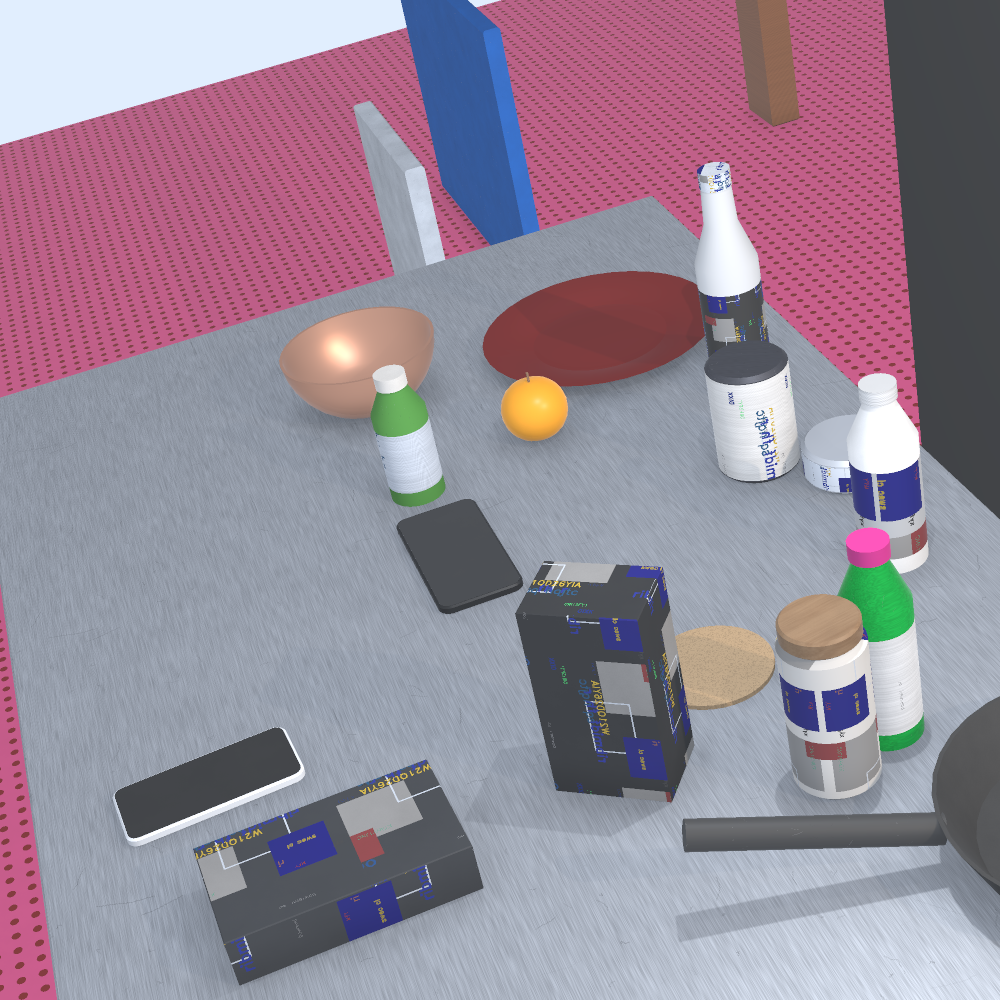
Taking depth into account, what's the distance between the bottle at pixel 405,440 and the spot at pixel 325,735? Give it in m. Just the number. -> 0.34
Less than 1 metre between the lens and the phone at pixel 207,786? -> no
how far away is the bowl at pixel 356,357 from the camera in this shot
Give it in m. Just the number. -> 2.01
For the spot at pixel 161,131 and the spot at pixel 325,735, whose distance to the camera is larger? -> spot at pixel 161,131
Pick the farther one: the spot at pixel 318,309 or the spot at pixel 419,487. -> spot at pixel 318,309
